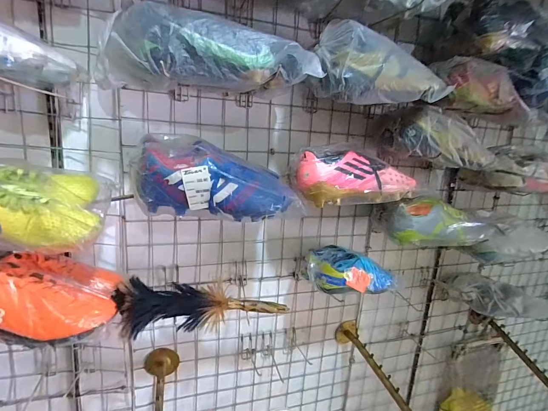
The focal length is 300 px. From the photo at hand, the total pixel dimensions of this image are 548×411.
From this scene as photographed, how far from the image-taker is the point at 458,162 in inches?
25.40

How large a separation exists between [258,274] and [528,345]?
122.5 cm

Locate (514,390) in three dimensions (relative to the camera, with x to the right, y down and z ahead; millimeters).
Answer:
(954, 735, 1199)

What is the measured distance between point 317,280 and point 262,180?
0.26 metres

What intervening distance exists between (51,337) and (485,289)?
964 millimetres

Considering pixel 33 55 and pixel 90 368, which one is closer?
pixel 33 55

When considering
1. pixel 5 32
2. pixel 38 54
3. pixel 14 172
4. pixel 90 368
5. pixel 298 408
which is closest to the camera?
pixel 5 32

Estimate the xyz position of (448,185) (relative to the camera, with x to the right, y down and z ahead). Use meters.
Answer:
(0.493, -0.056, 0.856)

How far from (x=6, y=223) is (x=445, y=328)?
1.16 metres

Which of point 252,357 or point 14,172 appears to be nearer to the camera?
point 14,172

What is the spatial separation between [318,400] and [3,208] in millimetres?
914

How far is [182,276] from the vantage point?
2.237ft

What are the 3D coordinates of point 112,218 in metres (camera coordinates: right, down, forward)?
(-0.333, 0.028, 0.624)

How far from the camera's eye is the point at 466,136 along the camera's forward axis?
2.079ft

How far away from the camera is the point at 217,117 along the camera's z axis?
62.8cm

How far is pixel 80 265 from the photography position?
547 mm

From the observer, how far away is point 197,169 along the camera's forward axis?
458mm

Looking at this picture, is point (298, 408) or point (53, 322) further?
point (298, 408)

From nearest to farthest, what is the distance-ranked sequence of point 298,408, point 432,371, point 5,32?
point 5,32 → point 298,408 → point 432,371

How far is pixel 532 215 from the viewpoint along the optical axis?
998mm

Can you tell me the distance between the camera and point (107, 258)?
0.62 meters

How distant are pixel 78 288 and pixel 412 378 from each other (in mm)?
1044

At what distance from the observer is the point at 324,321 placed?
839mm
